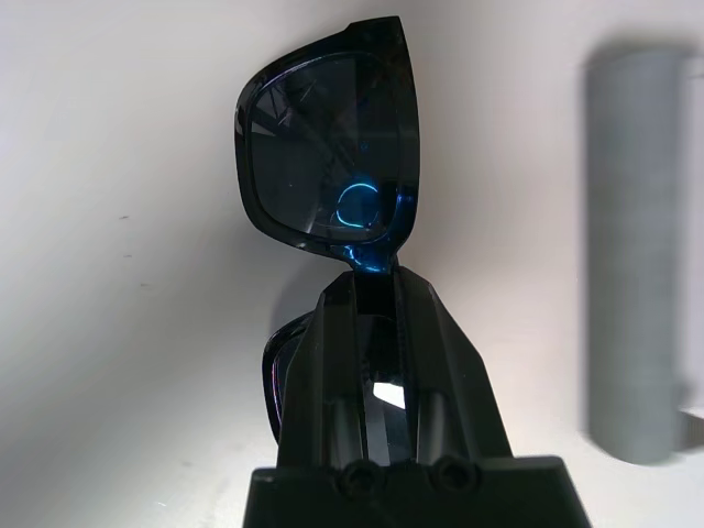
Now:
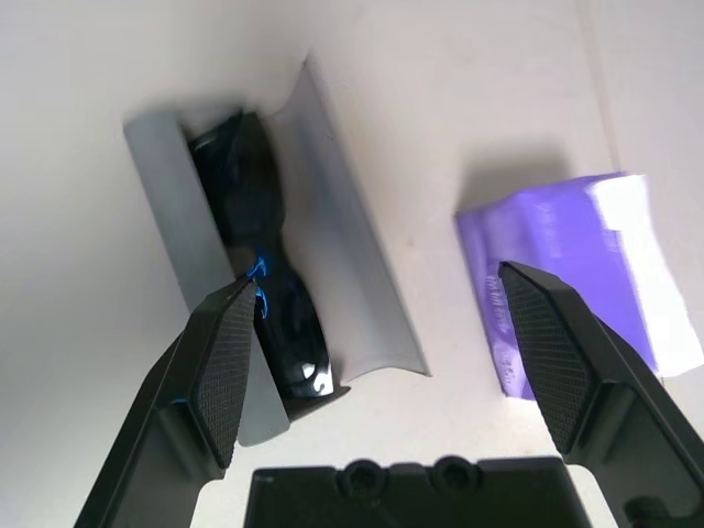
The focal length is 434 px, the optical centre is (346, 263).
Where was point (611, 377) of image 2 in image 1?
on the gripper
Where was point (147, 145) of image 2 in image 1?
[626, 115]
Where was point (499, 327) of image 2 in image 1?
out of view
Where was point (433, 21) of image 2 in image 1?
out of view
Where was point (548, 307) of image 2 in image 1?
on the gripper
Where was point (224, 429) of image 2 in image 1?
on the gripper
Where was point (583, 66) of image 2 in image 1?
out of view
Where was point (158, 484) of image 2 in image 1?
on the gripper
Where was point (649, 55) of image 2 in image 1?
out of view
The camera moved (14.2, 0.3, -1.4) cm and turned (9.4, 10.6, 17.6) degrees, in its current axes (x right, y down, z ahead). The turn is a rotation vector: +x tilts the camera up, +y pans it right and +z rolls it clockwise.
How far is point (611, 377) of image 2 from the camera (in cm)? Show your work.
Same point in image 1: it moves with the camera, so can't triangulate
Depth by eye: about 7.4 cm
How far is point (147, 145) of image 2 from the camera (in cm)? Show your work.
Same point in image 1: (626, 115)
Lens distortion: small
Corrected for the turn = (626, 115) rotated by (-9.4, -10.6, -17.6) degrees = (475, 143)
Disparity in x = 475 - 147 = 328 px
Pixels from centre = 475 - 346 = 129 px
Depth = (focal length * move right - pixels from centre * move ahead) / disparity = (434 * 14.2 - 129 * (-1.4)) / 328 = (6162.8 - (-180.6)) / 328 = 6343.4 / 328 = 19.3 cm
